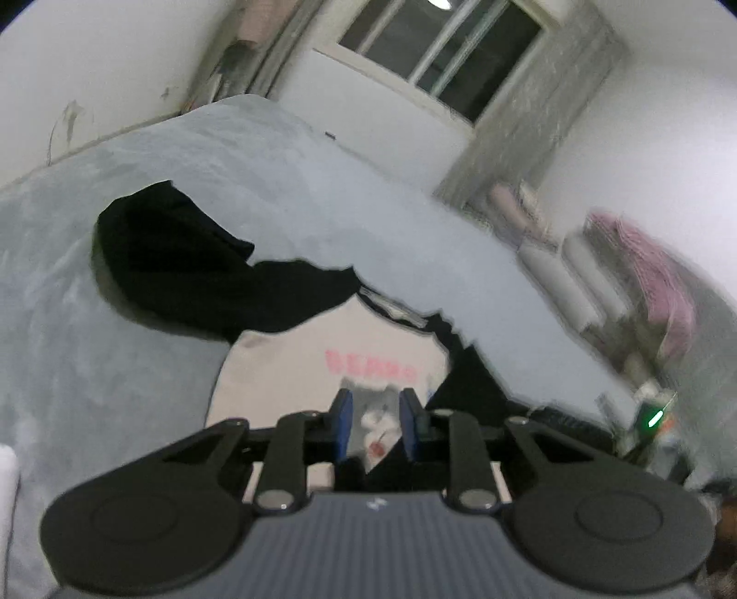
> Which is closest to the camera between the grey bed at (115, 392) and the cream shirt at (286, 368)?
The grey bed is nearer the lens.
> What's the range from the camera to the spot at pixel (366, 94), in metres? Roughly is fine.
Its depth is about 2.11 m.
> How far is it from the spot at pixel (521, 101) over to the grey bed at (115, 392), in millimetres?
Looks like 2853 mm.
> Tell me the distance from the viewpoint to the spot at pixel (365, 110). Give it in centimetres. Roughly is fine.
About 218 cm from the camera.
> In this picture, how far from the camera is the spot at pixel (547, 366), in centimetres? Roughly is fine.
69 cm or so.
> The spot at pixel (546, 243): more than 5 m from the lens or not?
Nope
